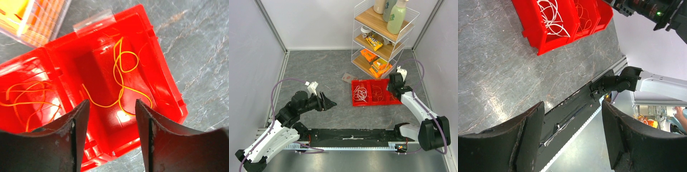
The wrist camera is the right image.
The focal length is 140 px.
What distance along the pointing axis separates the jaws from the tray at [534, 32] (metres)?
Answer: 0.205 m
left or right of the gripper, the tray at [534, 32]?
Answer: left
